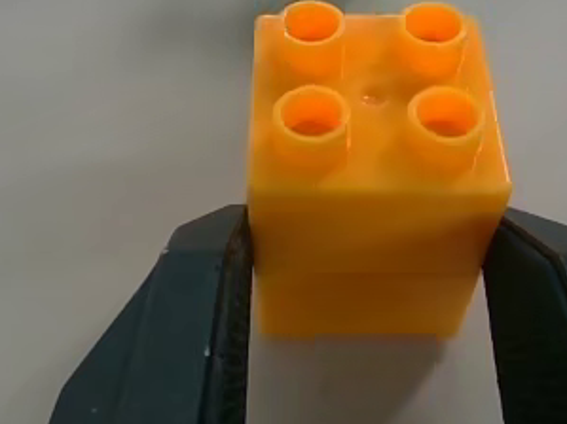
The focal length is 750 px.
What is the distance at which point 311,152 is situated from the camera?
8.7 cm

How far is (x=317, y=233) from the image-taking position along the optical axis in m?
0.095

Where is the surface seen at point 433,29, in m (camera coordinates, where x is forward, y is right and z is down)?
(0.103, 0.021, -0.026)

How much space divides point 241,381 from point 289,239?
19mm

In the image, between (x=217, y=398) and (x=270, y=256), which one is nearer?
(x=217, y=398)

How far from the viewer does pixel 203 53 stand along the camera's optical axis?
0.151 m

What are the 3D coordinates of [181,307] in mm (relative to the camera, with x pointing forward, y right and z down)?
(72, -10, 9)

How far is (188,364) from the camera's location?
6.6 centimetres

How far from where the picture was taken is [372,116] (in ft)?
0.314

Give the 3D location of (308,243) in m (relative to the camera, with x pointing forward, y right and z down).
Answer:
(0.097, 0.003, 0.004)

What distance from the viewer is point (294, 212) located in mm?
92

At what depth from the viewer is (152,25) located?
0.156 m

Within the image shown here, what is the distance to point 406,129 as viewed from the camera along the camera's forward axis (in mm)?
91

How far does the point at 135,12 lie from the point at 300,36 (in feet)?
0.218

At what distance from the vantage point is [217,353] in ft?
0.223

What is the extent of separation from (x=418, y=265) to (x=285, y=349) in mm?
22

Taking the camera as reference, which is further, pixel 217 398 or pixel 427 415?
pixel 427 415

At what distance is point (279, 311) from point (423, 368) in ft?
0.073

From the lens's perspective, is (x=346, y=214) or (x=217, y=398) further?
(x=346, y=214)
